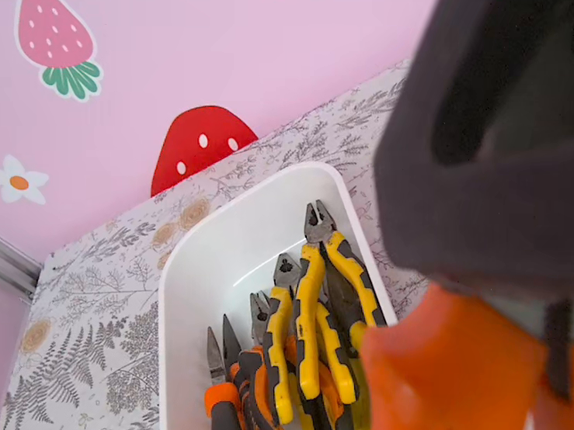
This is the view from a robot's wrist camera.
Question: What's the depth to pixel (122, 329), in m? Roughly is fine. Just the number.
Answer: 0.54

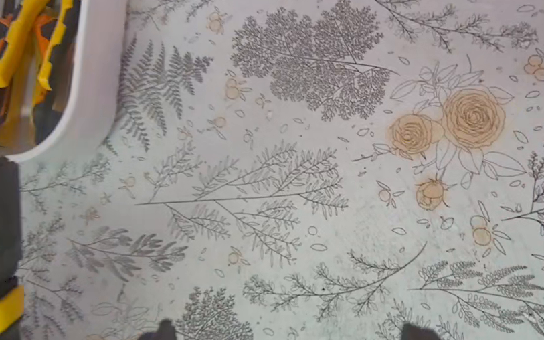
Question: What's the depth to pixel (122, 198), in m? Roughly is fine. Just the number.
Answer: 0.38

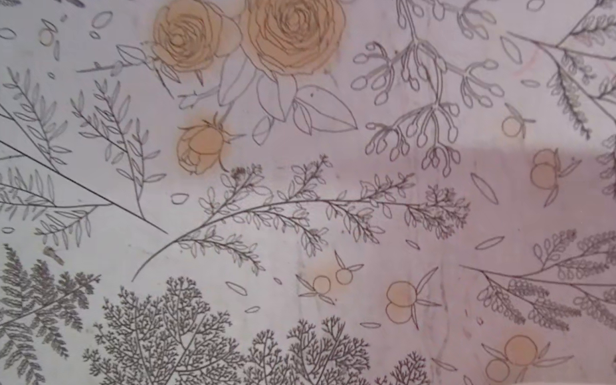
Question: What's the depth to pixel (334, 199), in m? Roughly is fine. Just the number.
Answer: 0.17

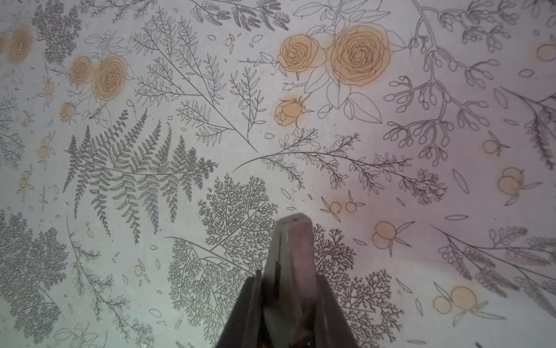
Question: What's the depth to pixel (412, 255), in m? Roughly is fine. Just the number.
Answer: 0.13

